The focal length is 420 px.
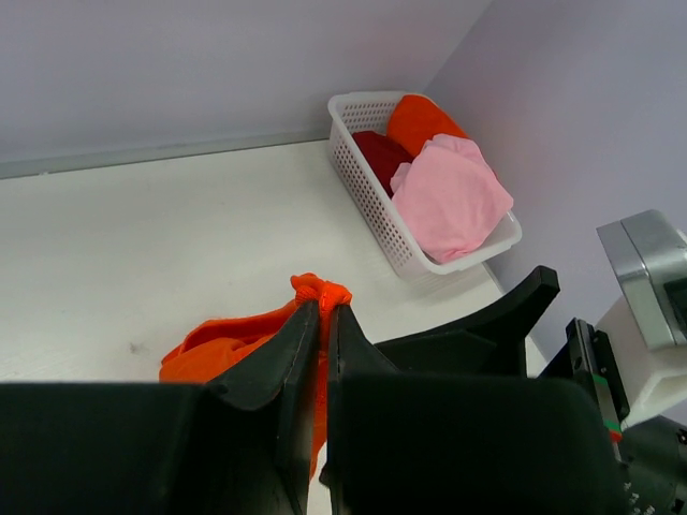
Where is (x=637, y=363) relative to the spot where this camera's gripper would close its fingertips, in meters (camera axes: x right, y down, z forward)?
(0.122, 0.022, 0.012)

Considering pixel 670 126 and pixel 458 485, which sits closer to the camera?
pixel 458 485

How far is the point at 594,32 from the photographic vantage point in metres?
0.622

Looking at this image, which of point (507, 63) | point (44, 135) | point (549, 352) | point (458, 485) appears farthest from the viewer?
point (549, 352)

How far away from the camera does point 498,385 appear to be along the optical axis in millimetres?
34

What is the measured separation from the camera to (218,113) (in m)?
0.644

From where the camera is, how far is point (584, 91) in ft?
2.138

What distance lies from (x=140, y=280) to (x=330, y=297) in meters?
0.443

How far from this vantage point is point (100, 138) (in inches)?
22.51

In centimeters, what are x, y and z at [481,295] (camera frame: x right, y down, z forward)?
(26.2, 5.8, 77.2)

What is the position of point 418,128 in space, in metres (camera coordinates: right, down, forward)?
(0.141, -0.243, 0.750)

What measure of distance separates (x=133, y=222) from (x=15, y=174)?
0.150m

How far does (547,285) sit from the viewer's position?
215mm

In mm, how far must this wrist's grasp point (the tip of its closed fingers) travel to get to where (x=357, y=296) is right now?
503

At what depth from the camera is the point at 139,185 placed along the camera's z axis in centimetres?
57.8

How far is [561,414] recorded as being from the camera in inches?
1.28

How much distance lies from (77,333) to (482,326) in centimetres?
43.5

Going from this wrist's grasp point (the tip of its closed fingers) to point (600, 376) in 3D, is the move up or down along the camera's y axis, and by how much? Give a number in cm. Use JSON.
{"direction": "down", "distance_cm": 3.0}

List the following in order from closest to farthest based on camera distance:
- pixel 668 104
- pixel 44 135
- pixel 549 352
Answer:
pixel 44 135
pixel 668 104
pixel 549 352

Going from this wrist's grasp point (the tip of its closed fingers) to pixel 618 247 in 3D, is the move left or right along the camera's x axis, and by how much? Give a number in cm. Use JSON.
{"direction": "right", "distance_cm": 11.3}

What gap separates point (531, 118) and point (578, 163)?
0.112 meters

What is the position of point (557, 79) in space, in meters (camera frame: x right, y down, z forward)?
(0.356, -0.300, 0.677)

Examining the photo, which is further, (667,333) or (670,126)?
(670,126)

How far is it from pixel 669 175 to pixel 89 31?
2.513ft

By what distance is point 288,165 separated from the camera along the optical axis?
71.6 cm

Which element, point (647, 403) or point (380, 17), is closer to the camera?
point (647, 403)

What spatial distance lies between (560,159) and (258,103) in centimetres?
51.3
